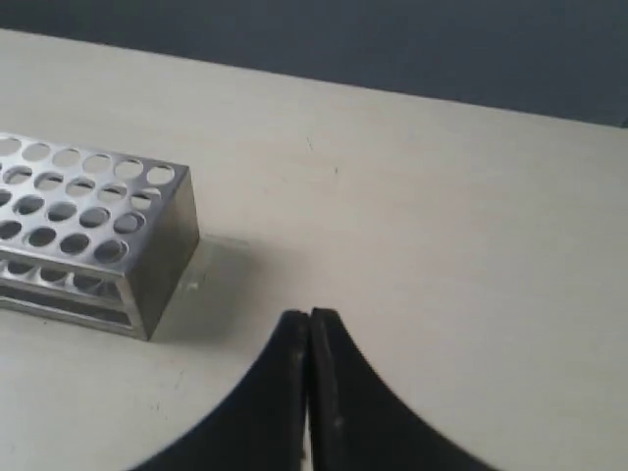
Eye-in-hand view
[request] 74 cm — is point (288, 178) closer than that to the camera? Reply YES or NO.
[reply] YES
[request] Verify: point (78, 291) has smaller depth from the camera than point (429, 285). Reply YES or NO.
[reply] YES
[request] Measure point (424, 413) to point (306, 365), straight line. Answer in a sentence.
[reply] My estimate is 28.8 cm.
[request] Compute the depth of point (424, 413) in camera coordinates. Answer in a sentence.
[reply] The camera is 34.8 cm from point (424, 413).
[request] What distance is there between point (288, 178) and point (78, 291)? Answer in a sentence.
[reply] I get 23.6 cm.
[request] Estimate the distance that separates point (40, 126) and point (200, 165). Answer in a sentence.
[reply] I get 19.2 cm.
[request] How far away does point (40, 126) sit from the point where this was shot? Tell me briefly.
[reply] Roughly 54.3 cm from the viewpoint.
